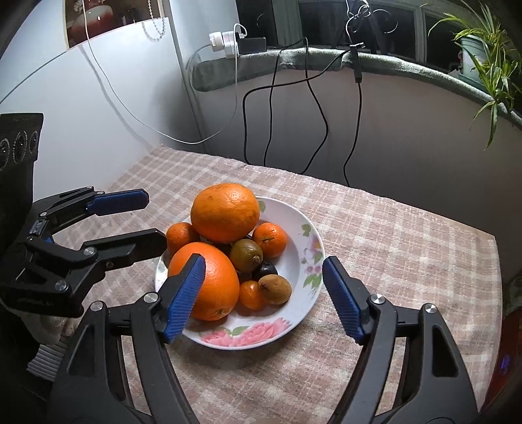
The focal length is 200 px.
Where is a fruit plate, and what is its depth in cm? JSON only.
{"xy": [243, 328], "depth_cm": 15.1}
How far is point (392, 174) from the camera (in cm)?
34.9
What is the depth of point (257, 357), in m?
0.143
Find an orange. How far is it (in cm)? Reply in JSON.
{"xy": [225, 211], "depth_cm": 17.9}
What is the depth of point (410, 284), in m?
0.164
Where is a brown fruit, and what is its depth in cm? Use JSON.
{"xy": [274, 287], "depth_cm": 15.9}
